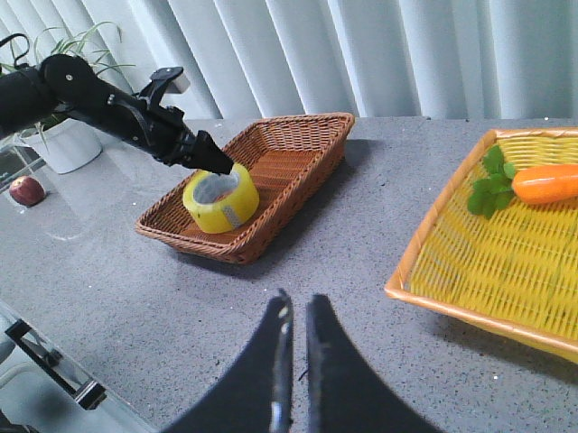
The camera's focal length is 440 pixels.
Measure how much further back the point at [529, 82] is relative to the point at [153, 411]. Roughly 0.194 m
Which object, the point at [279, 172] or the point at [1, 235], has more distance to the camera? The point at [1, 235]
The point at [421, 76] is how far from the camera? Roughly 0.755 m
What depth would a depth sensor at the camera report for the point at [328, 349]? Roughly 0.084 m
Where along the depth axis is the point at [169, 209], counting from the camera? Roughly 0.725 m
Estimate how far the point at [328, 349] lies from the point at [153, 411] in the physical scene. Roughly 0.458 m
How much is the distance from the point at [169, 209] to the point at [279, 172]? Roughly 0.197 m
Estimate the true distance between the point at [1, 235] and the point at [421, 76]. Roughly 0.977 m
